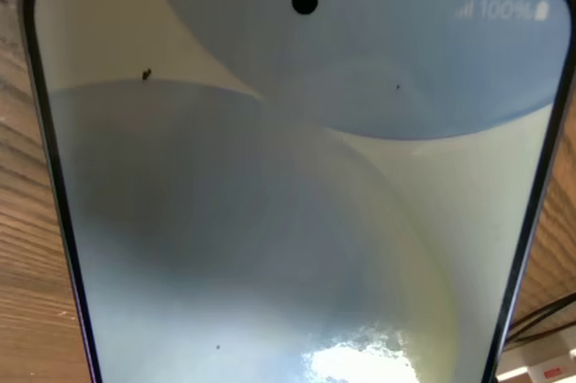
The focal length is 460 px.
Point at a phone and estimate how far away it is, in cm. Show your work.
Pixel: (299, 249)
Opposite edges: (67, 249), (527, 249)
Size in the image = 527 - 67 = 460 px
Actual size ~ 7.4 cm
Distance from the camera = focal length * actual size / size in the image = 460 * 7.4 / 460 = 7.4 cm
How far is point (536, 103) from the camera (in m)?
0.063
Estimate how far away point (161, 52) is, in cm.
6.0
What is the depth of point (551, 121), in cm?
6.4
